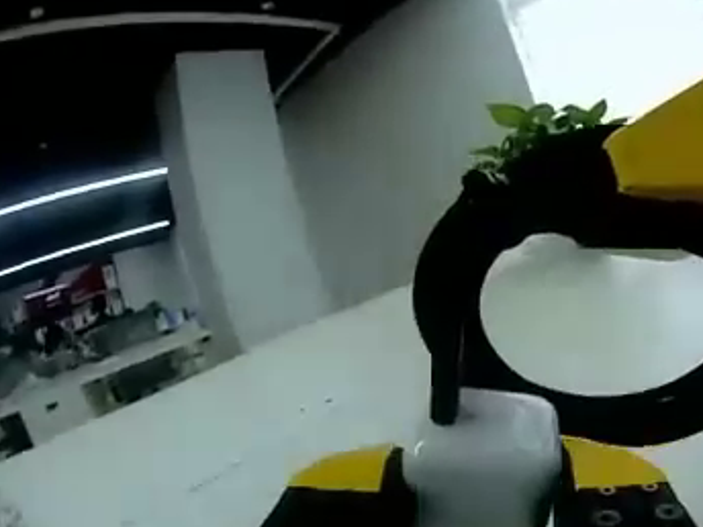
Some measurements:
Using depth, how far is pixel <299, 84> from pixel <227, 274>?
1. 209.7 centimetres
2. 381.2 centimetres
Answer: 1
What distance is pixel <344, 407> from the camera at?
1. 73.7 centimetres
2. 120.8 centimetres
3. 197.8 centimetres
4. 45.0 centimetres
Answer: 4
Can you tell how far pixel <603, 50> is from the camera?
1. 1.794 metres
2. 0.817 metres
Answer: 1
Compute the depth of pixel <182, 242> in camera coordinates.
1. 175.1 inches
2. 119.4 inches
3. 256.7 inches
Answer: 2
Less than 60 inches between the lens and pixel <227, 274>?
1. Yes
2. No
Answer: 2
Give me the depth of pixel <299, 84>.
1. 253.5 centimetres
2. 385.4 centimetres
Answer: 2
